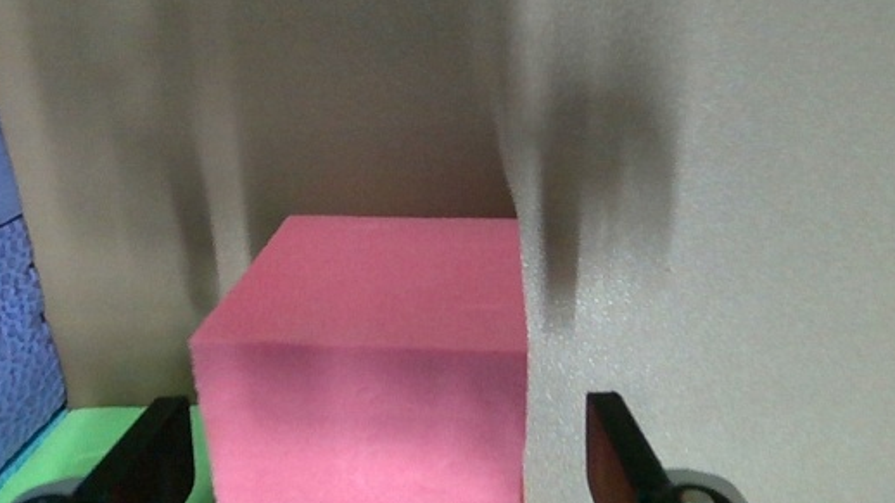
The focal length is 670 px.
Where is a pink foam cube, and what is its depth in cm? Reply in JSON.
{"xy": [370, 382], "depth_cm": 11.6}
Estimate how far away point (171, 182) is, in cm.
17.5
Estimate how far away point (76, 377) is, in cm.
19.4
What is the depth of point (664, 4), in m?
0.154
